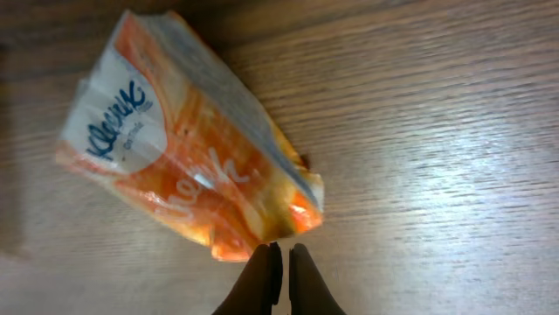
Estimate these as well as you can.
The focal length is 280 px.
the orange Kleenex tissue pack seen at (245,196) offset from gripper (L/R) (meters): 0.011 left
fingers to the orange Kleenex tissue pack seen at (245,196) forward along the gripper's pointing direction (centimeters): 1.6
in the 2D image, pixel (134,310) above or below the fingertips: below
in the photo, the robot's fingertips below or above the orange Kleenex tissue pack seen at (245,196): below
